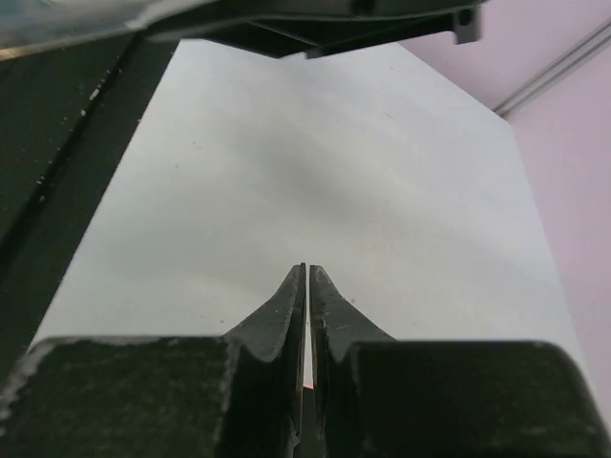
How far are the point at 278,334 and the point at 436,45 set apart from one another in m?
0.855

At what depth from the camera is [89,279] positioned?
0.857 feet

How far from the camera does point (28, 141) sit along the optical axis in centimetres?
27.7

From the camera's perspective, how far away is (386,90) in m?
0.620

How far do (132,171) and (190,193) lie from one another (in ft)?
0.167

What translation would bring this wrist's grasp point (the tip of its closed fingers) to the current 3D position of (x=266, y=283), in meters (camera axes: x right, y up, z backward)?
(-0.037, -0.030, -0.186)

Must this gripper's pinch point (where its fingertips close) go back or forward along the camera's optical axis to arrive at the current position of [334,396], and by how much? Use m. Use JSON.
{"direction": "back", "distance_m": 0.098}

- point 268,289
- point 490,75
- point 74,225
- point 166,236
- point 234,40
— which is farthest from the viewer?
point 490,75

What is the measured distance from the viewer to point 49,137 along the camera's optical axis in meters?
0.287

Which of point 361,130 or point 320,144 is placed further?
point 361,130

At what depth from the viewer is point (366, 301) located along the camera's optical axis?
1.277ft

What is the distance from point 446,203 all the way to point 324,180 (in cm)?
22.6

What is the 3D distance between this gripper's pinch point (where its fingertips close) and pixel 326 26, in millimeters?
116

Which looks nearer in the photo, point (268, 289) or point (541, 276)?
point (268, 289)

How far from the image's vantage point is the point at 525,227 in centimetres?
67.2

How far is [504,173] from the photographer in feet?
2.395

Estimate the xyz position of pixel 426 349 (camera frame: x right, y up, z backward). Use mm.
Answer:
(11, -11, -34)

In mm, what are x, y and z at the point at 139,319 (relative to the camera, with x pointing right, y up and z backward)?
(-122, -63, -267)

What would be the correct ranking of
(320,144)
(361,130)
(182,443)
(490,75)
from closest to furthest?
(182,443)
(320,144)
(361,130)
(490,75)

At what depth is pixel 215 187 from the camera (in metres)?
0.353

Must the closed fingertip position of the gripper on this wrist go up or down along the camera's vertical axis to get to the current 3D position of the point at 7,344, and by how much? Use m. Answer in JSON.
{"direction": "down", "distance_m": 0.052}

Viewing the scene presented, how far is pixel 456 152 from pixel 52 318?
0.626 m

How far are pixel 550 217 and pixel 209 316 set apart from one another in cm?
69.1

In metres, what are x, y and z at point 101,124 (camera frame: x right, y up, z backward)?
(-0.183, 0.094, -0.325)

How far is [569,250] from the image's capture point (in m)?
0.660

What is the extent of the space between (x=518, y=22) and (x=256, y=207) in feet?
2.302

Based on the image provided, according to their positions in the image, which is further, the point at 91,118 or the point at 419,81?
the point at 419,81
